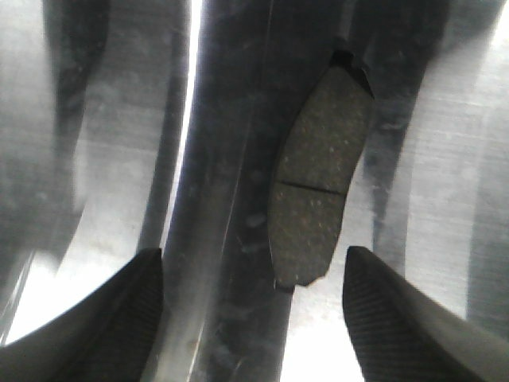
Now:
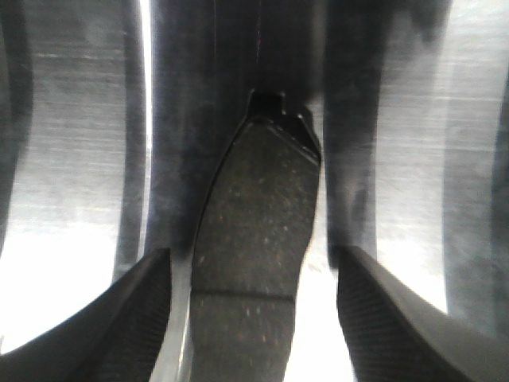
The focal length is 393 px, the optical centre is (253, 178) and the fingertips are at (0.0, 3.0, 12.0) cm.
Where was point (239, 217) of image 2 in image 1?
[316, 130]
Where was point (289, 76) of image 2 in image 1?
[359, 43]
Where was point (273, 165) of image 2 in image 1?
[344, 95]
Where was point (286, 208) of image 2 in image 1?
[348, 127]
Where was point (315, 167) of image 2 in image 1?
[371, 101]
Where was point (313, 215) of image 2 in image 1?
[365, 133]
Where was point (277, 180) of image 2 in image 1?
[345, 106]
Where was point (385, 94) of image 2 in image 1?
[434, 56]
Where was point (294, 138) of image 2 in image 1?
[359, 81]
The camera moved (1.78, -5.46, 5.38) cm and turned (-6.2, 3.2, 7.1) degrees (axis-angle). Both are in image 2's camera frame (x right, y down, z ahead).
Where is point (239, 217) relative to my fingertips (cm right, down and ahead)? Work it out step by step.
Same point in image 1: (316, 130)
Lens distortion: small
Corrected for the turn = (316, 130) rotated by (6.2, -3.2, -7.1) degrees = (286, 80)
Parallax in y = 80 - 217 = -137 px
Pixels from centre = 80 - 178 = -98 px
Depth = (focal length * move down - pixels from centre * move ahead) / parallax = (393 * (-5.46) - (-98) * 5.38) / (-137) = (-2145.78 - (-527.24)) / (-137) = -1618.54 / (-137) = 11.8 cm
Right of the camera = (x - centre x) * depth / focal length = (239 - 253) * 11.8 / 393 = -0.4 cm
Down from the camera = (y - centre y) * depth / focal length = (217 - 178) * 11.8 / 393 = 1.2 cm
Offset = (right, down, depth) - fingertips = (-0.4, 1.2, 11.8) - (0.0, 3.0, 12.0) = (-0.4, -1.8, -0.2) cm
Between the fingers? maybe
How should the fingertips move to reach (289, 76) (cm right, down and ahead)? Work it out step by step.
Same point in image 1: (359, 43)
Lens distortion: small
Corrected for the turn = (359, 43) rotated by (6.2, -3.2, -7.1) degrees = (319, -16)
Parallax in y = -16 - 76 = -92 px
Pixels from centre = -16 - 178 = -194 px
Depth = (focal length * move down - pixels from centre * move ahead) / parallax = (393 * (-5.46) - (-194) * 5.38) / (-92) = (-2145.78 - (-1043.72)) / (-92) = -1102.06 / (-92) = 12.0 cm
Right of the camera = (x - centre x) * depth / focal length = (289 - 253) * 12.0 / 393 = 1.1 cm
Down from the camera = (y - centre y) * depth / focal length = (76 - 178) * 12.0 / 393 = -3.1 cm
Offset = (right, down, depth) - fingertips = (1.1, -3.1, 12.0) - (0.0, 3.0, 12.0) = (1.1, -6.1, 0.0) cm
Between the fingers? no
